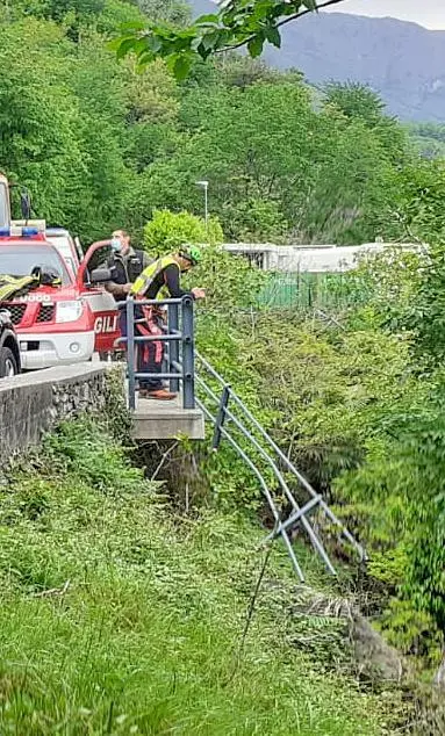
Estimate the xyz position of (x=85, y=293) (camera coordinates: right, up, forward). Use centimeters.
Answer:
(-165, 90, 1511)

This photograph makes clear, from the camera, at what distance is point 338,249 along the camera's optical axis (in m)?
43.2

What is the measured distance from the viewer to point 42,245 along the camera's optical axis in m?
16.4

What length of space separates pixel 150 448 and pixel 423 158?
4055 millimetres

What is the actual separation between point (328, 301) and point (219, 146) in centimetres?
3630

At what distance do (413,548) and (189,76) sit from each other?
5.59m

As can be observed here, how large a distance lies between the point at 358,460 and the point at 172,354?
302 centimetres

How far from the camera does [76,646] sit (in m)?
5.20

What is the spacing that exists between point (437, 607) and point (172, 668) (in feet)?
14.7

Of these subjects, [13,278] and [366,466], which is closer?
[366,466]

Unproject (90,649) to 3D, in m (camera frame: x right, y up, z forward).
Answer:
(-0.54, -1.15, 5.11)

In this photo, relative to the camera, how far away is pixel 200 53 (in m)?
4.19

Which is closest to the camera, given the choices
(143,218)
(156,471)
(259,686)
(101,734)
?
(101,734)

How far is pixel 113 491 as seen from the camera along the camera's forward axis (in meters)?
10.0

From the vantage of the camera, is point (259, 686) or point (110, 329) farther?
point (110, 329)

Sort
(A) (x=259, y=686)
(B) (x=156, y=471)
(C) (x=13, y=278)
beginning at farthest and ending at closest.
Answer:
1. (C) (x=13, y=278)
2. (B) (x=156, y=471)
3. (A) (x=259, y=686)

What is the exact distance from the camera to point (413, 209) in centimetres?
1083

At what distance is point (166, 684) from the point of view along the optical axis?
4.90 m

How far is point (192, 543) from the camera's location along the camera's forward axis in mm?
9594

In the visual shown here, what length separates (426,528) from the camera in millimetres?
8812

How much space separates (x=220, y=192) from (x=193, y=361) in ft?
154

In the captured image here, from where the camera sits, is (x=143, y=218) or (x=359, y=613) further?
(x=143, y=218)

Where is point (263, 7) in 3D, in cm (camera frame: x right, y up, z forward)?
(13, 117, 409)
